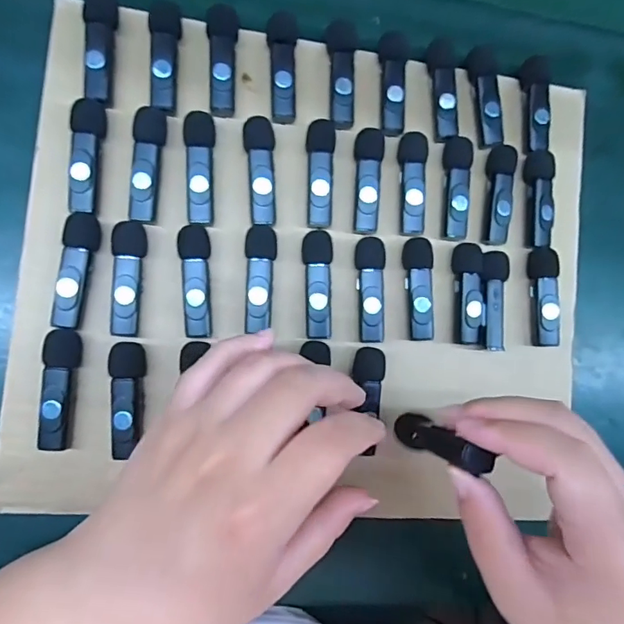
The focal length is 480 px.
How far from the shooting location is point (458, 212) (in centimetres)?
30.6

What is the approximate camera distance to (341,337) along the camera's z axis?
11.89 inches

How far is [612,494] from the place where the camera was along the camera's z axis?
178 millimetres

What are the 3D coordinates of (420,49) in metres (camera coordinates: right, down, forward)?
(0.070, -0.171, 0.315)

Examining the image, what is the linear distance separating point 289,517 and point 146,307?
0.162 meters

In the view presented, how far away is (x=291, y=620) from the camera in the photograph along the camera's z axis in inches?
13.60

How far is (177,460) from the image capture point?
0.610 feet

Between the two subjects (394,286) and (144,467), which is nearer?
(144,467)

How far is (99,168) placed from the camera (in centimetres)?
27.8

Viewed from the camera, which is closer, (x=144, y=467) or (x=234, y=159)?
(x=144, y=467)

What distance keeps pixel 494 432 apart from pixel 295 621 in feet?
0.812

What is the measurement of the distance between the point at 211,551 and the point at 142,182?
0.200m

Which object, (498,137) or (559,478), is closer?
(559,478)

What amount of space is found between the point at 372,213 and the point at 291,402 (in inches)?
6.06

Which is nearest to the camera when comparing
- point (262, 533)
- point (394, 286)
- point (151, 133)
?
point (262, 533)

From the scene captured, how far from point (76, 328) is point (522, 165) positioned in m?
0.301

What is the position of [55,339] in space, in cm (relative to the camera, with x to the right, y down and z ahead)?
(-14.1, 1.5, 26.7)

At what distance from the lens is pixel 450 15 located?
349 millimetres

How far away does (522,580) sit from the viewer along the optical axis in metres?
0.194

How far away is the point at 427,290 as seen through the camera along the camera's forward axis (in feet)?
0.993

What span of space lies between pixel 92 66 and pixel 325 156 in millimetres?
141

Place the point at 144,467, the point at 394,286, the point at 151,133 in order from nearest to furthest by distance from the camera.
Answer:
the point at 144,467
the point at 151,133
the point at 394,286

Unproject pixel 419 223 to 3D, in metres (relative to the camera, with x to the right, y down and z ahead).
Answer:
(0.068, -0.056, 0.307)
